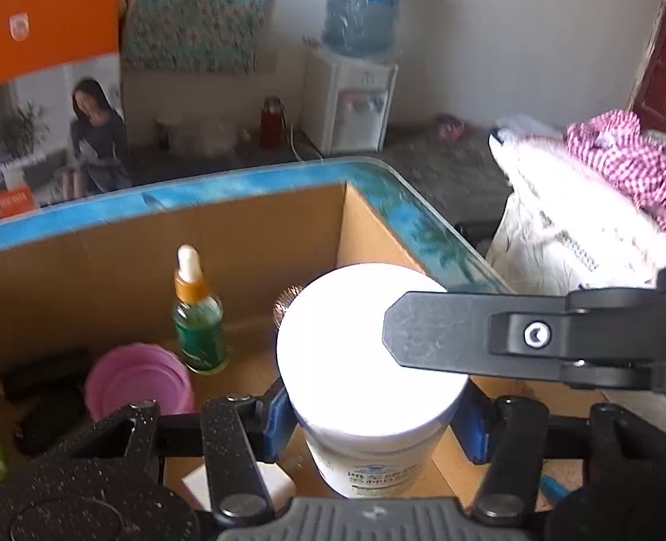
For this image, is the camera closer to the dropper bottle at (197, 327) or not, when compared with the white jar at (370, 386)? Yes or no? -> No
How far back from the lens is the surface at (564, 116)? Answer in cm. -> Around 222 centimeters
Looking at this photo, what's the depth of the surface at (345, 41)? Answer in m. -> Around 1.41 meters
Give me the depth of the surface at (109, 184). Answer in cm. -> Around 95 centimeters
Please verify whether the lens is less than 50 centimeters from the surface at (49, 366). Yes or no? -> Yes
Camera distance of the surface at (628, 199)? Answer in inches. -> Around 17 inches
